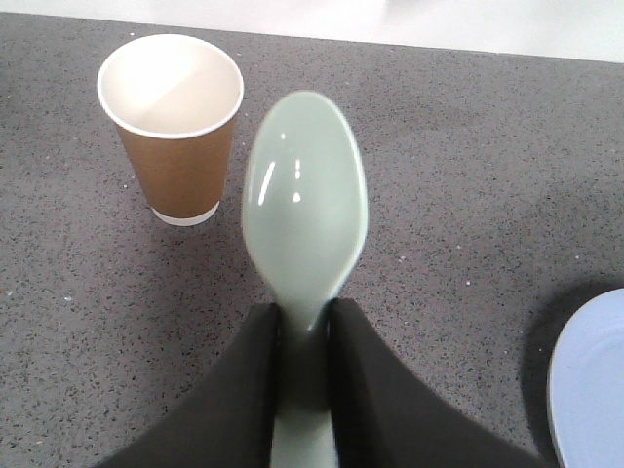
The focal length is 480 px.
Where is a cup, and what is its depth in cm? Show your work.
Pixel: (170, 88)
Edge pixels: (146, 37), (222, 194)
Apparent size = sqrt((222 - 146)^2 + (194 - 37)^2) = 174 px
Actual size ≈ 12.5 cm
Depth = focal length * actual size / apparent size = 480 * 12.5 / 174 = 34.5 cm
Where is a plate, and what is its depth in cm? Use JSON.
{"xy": [586, 375], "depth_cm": 36.5}
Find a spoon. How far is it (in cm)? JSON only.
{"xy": [304, 195], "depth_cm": 12.5}
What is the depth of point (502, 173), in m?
0.477
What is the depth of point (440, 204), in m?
0.447
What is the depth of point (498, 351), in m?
0.378
